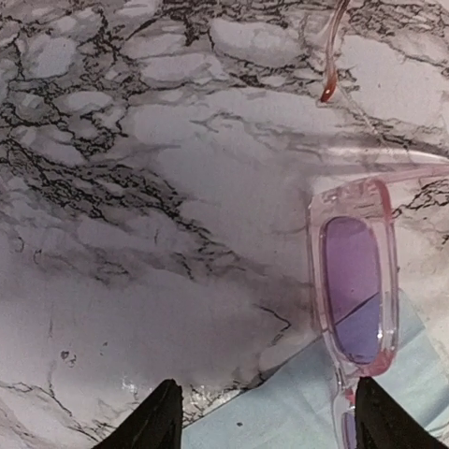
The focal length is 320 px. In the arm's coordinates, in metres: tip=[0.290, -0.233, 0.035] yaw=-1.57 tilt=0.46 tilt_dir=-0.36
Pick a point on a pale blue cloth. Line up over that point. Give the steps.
Pale blue cloth: at (284, 413)
Going straight down, the gripper lands at: (257, 363)
Offset right in the picture ~ 0.011 m
Offset up in the picture ~ -0.025 m
Picture right, in the arm's axes = (cos(yaw), sin(yaw)) = (cos(-1.57), sin(-1.57)) = (0.001, -1.000)
Picture up, in the arm's axes = (-sin(yaw), cos(yaw)) = (1.000, 0.001)
Move = offset right * picture right + offset up * picture up = 0.011 * (0.001, -1.000) + (-0.025) * (1.000, 0.001) = (-0.025, -0.011) m
Target = tip + move = (0.290, -0.233) + (-0.025, -0.011) = (0.265, -0.244) m
Distance to move = sqrt((-0.025)**2 + (-0.011)**2) = 0.027 m
Already lined up (within 0.02 m)? 0.027 >= 0.02, so no
